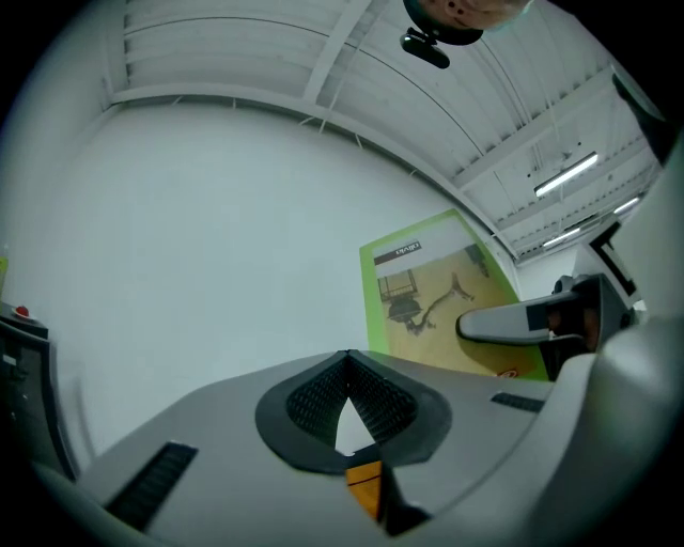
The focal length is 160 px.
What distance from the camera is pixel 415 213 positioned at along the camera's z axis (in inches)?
50.05

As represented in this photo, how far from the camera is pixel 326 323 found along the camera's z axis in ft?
2.124

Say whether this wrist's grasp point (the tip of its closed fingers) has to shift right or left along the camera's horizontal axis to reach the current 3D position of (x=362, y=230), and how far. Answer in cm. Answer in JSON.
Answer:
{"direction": "right", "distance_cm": 8.7}

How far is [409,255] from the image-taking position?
21.2cm

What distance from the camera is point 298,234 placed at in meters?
0.715

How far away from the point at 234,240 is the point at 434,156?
2.059 meters

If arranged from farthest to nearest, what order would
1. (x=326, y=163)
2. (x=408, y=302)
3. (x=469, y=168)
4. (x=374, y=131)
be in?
(x=469, y=168), (x=374, y=131), (x=326, y=163), (x=408, y=302)

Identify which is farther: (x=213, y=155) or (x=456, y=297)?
(x=213, y=155)

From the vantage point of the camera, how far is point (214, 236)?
53.0 cm

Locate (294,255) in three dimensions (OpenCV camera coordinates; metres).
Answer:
(-0.224, -0.065, 0.674)

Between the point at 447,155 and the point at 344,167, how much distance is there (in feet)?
4.384

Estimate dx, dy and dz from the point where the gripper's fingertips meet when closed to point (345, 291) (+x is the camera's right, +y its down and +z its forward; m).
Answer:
(-0.011, 0.040, 0.627)

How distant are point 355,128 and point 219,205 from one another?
3.914ft

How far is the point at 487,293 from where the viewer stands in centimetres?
14.4

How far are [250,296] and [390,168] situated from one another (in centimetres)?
156.5

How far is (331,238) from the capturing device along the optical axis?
0.793m

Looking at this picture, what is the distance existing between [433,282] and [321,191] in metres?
0.863

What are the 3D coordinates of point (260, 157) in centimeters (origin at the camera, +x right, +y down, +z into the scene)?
(-49.3, -65.1, 74.5)

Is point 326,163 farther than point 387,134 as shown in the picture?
No

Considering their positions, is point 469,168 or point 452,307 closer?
point 452,307

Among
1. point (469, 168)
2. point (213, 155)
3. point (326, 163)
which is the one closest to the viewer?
point (213, 155)

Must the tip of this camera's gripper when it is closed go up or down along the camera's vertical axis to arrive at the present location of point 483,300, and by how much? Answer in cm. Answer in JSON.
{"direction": "up", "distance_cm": 2.1}

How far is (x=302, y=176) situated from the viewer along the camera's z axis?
2.757ft

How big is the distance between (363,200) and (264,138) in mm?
787

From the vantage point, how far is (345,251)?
2.652 feet

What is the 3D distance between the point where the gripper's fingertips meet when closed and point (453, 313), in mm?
122

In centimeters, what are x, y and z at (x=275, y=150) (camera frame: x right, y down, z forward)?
(-44.1, -75.1, 81.2)
